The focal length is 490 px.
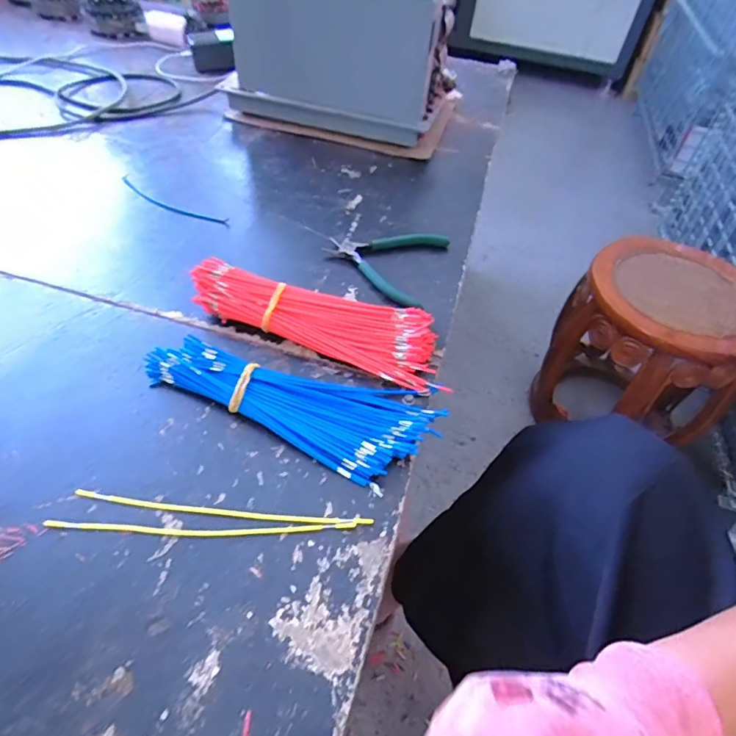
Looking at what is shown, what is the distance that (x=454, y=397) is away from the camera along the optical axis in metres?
1.167

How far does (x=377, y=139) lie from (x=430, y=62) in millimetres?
130

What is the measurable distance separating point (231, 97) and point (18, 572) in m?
0.735

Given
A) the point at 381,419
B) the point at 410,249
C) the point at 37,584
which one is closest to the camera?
the point at 37,584

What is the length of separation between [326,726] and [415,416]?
233 mm

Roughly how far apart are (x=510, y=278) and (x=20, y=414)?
4.165 ft

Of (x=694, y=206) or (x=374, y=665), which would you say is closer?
(x=374, y=665)

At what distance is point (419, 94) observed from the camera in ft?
2.369

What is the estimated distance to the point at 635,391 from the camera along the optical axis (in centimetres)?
90.6

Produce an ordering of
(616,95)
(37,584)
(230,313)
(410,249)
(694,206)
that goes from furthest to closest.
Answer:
(616,95) > (694,206) > (410,249) > (230,313) > (37,584)

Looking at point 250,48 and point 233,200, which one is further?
point 250,48

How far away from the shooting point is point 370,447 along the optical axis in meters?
0.412

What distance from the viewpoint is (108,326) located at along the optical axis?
492 millimetres

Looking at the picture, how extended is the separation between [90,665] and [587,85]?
268.2 cm

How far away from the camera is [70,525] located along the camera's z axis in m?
0.368

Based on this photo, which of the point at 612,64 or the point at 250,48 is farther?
the point at 612,64

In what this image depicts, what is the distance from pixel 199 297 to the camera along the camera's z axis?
19.39 inches

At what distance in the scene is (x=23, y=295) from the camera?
0.511 meters

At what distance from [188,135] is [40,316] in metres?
0.420

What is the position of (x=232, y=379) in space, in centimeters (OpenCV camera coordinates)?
(-12.2, 1.0, 44.3)

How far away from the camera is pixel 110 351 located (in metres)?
0.473

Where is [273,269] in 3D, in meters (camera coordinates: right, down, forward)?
(-0.113, -0.118, 0.590)

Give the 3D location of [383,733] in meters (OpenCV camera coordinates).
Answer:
(0.024, 0.556, 0.752)
